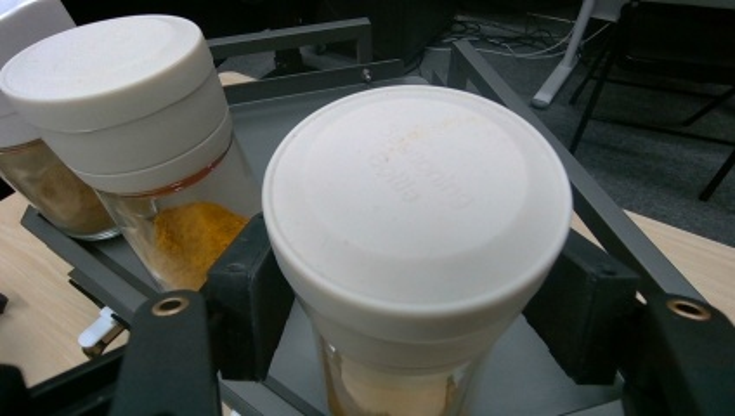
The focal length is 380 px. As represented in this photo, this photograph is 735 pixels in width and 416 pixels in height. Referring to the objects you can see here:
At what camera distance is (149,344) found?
5.6 cm

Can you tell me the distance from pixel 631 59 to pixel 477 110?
1.568 metres

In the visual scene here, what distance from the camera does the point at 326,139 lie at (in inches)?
2.87

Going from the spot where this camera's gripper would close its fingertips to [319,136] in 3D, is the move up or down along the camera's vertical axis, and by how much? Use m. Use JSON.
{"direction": "up", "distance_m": 0.021}

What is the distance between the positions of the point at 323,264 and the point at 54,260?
0.427 meters

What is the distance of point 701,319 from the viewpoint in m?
0.061

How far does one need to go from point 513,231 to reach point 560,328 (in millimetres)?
32

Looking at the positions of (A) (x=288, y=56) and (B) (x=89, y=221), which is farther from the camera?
(A) (x=288, y=56)

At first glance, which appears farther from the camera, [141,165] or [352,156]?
[141,165]

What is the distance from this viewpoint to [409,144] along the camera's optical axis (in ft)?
0.233

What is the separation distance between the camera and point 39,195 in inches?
7.76

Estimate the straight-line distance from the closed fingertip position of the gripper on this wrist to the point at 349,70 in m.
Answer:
0.259

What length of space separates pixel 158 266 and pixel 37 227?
12.1 centimetres

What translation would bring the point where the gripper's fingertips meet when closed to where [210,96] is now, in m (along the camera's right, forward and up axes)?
(-0.063, 0.018, 0.045)

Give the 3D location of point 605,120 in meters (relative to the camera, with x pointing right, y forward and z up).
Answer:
(1.126, 1.764, 0.411)

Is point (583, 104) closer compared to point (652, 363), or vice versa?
point (652, 363)

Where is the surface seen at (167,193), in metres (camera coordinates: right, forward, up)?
(-0.071, 0.134, 0.005)

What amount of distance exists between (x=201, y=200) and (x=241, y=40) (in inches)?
8.85

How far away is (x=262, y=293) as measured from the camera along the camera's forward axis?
7.2 cm

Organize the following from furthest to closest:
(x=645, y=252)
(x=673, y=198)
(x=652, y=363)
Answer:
(x=673, y=198)
(x=645, y=252)
(x=652, y=363)

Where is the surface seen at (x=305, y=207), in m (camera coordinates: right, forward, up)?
(-0.010, 0.063, 0.000)

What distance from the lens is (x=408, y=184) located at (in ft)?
0.212

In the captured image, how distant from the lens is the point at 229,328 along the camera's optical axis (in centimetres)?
7.1

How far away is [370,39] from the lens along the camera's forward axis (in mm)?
337

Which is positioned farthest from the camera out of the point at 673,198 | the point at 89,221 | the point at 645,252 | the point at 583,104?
the point at 583,104

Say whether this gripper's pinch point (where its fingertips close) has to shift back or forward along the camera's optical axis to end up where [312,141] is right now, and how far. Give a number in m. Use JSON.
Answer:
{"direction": "back", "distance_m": 0.040}
